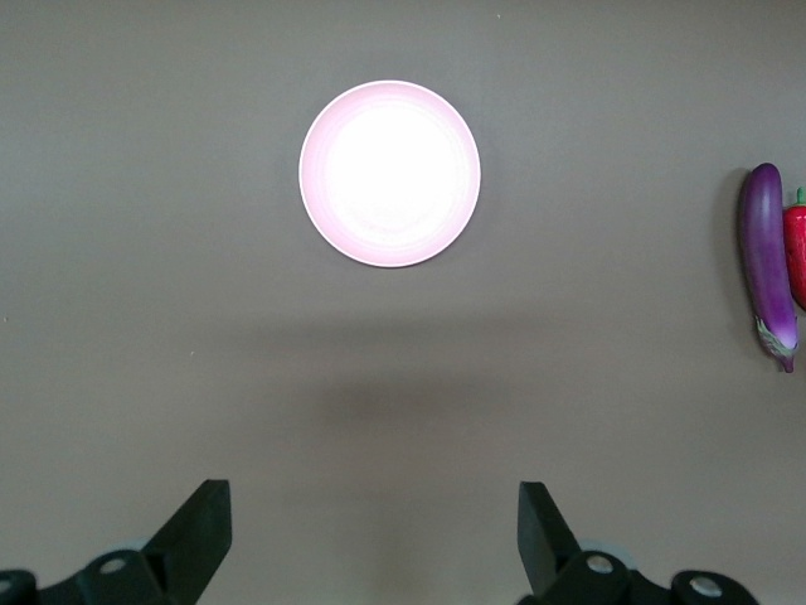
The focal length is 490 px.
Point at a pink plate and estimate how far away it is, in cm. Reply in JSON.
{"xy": [391, 170], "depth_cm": 54.5}
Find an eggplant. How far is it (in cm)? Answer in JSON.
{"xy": [762, 198], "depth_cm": 52.9}
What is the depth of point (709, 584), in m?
0.095
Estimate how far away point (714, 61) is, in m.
0.535
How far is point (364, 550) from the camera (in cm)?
63.4
